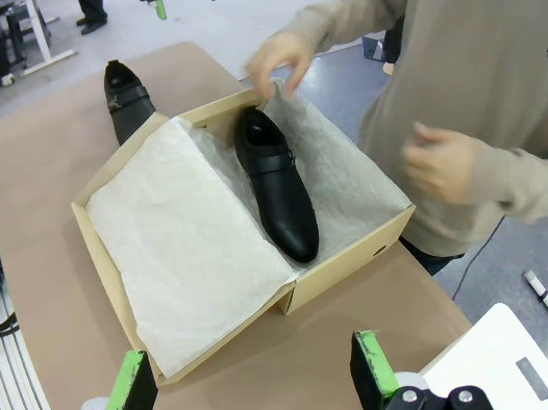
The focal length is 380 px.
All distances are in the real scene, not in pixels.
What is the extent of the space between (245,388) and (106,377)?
0.646 feet

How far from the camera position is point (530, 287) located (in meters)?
1.20

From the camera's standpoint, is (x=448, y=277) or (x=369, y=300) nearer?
(x=369, y=300)

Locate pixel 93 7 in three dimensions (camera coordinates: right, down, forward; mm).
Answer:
(-1277, -1460, 2286)

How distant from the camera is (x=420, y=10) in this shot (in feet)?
1.45

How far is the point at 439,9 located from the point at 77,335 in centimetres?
67.9

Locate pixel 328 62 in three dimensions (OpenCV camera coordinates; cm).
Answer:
(34.3, -87.3, 221.6)

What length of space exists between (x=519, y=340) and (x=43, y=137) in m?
0.97

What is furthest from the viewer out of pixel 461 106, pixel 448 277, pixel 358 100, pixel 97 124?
pixel 358 100

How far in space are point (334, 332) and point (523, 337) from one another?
25.6cm

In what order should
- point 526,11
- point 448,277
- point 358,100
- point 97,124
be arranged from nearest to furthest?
point 526,11 < point 97,124 < point 448,277 < point 358,100

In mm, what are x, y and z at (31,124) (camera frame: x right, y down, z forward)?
(-594, -210, 794)

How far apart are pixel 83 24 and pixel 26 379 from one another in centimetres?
273.6

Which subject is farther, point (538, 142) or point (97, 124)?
point (97, 124)

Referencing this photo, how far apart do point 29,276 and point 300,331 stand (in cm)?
46.4

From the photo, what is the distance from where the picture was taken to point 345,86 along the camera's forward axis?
2.08m

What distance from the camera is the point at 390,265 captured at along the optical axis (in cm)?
55.9

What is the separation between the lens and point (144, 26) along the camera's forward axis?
2.33 meters

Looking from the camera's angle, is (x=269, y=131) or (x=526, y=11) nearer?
(x=526, y=11)

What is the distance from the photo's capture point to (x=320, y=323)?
509mm

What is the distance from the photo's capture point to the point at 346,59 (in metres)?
2.23

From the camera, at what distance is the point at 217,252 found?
0.47 m

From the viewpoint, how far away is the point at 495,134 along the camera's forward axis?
0.42 meters
